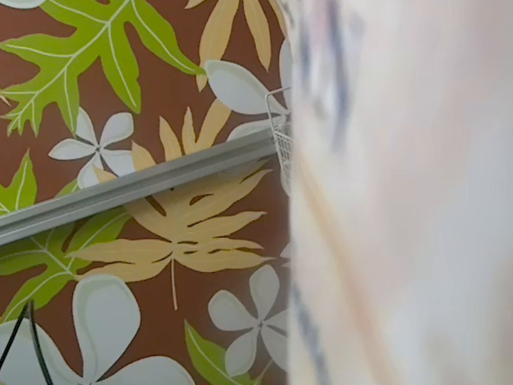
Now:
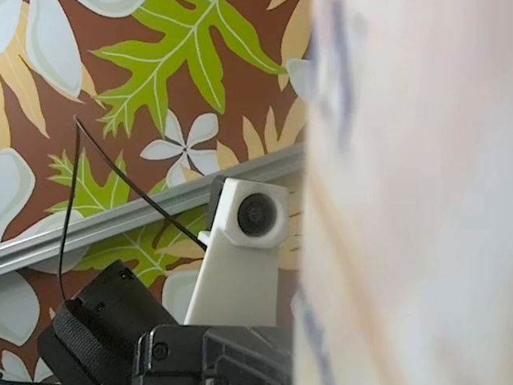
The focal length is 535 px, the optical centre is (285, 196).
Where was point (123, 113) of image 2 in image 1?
[30, 110]
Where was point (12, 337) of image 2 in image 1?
out of view
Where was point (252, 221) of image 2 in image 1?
moved
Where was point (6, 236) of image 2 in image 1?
out of view
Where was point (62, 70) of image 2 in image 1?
out of view
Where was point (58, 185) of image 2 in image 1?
out of view
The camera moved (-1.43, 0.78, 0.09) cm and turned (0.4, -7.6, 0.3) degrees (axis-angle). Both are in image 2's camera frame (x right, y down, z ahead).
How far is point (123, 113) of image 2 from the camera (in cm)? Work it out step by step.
Same point in image 1: (30, 110)
Lens distortion: small, but non-square pixels can throw off triangulation
Estimated depth: about 66.8 cm
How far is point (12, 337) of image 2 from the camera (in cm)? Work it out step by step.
Same point in image 1: out of view, so can't triangulate
Estimated depth: about 66.9 cm
